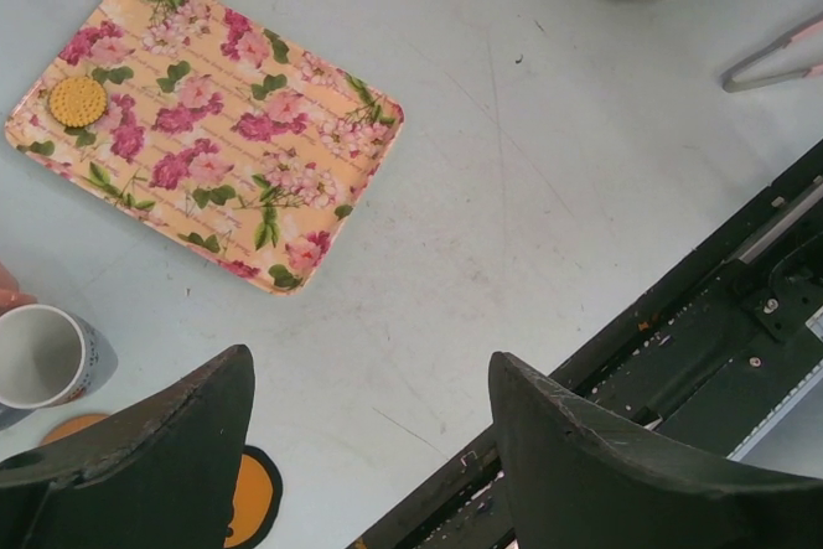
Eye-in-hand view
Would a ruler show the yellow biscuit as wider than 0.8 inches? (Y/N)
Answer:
Y
